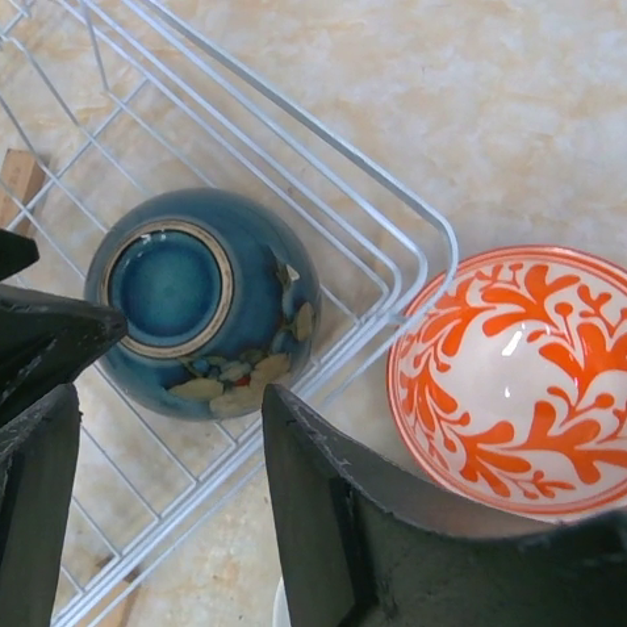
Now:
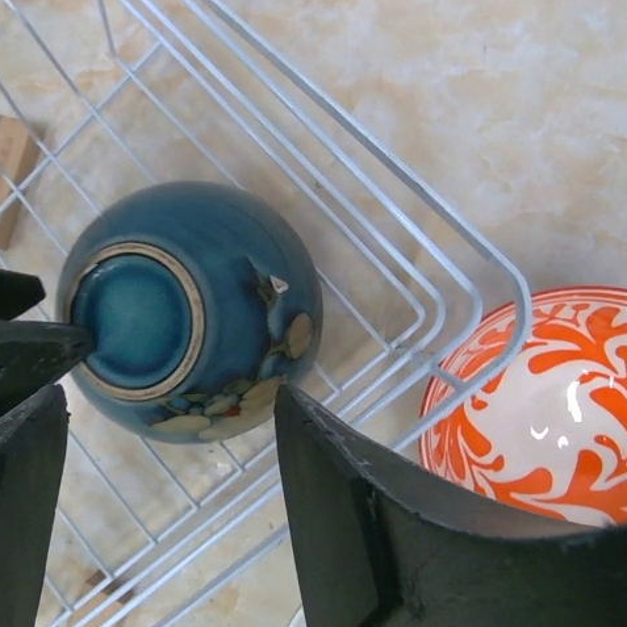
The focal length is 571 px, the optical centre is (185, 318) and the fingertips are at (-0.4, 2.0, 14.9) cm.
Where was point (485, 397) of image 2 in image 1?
[448, 360]
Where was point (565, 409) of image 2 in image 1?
[519, 366]
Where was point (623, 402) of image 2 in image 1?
[567, 355]
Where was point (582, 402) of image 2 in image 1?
[533, 359]
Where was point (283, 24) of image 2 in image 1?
[252, 59]
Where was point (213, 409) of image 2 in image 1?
[228, 375]
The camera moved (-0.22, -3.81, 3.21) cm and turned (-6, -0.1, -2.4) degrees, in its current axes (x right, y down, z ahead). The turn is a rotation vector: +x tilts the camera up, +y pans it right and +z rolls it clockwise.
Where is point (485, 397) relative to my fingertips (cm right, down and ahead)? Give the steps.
Match in image 1: (448, 360)
Lens distortion: small
Corrected for the turn = (448, 360) rotated by (6, 0.1, 2.4) degrees = (448, 311)
Disparity in y = 311 - 397 = -86 px
Pixels from centre = 311 - 318 = -7 px
Depth = (focal length · move down - pixels from centre · move ahead) / disparity = (571 · (-3.81) - (-7) · 3.21) / (-86) = (-2175.51 - (-22.47)) / (-86) = -2153.04 / (-86) = 25.0 cm
Right of the camera = (x - centre x) · depth / focal length = (485 - 185) · 25.0 / 571 = 13.1 cm
Down from the camera = (y - centre y) · depth / focal length = (397 - 318) · 25.0 / 571 = 3.5 cm
Offset = (right, down, depth) - fingertips = (13.1, 3.5, 25.0) - (-0.4, 2.0, 14.9) = (13.5, 1.5, 10.1) cm
Between the fingers? no
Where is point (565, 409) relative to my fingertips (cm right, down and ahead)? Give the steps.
Match in image 1: (519, 366)
Lens distortion: small
Corrected for the turn = (519, 366) rotated by (6, 0.1, 2.4) degrees = (518, 320)
Disparity in y = 320 - 409 = -89 px
Pixels from centre = 320 - 318 = 2 px
Depth = (focal length · move down - pixels from centre · move ahead) / disparity = (571 · (-3.81) - 2 · 3.21) / (-89) = (-2175.51 - 6.42) / (-89) = -2181.93 / (-89) = 24.5 cm
Right of the camera ≈ 16.5 cm
Down from the camera ≈ 4.0 cm
Offset = (right, down, depth) - fingertips = (16.5, 4.0, 24.5) - (-0.4, 2.0, 14.9) = (16.9, 2.0, 9.6) cm
Between the fingers? no
